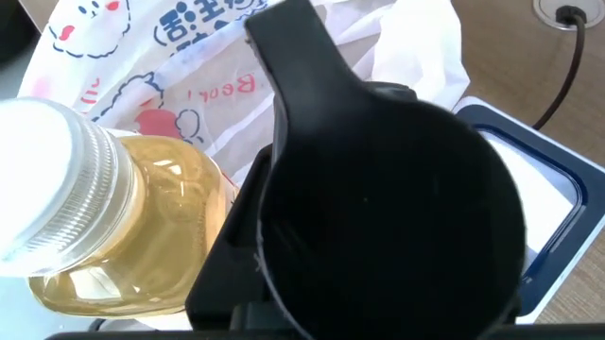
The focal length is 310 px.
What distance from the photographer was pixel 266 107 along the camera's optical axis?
0.272 metres

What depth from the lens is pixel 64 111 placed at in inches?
2.78

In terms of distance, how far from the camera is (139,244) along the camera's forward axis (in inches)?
3.38

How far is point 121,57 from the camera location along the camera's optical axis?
23.7 cm

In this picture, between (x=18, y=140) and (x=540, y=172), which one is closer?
(x=18, y=140)

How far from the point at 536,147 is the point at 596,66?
0.559 ft

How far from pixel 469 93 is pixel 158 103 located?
0.267m

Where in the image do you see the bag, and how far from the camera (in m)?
[170,57], 0.264 m

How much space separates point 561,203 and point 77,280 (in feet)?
0.686

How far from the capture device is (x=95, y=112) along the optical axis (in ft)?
0.809

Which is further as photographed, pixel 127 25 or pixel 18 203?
pixel 127 25

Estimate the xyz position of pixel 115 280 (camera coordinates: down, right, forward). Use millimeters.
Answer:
(31, -52, 86)

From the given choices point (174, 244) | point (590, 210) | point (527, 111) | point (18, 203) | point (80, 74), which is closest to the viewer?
point (18, 203)

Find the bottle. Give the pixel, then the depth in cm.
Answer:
(123,246), 8.3 cm

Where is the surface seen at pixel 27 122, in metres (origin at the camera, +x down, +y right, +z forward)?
(-0.010, -0.060, 0.067)

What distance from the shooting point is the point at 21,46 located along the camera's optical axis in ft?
4.321

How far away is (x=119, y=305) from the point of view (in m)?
0.092

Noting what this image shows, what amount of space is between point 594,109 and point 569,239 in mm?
162

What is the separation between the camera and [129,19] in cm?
22.6
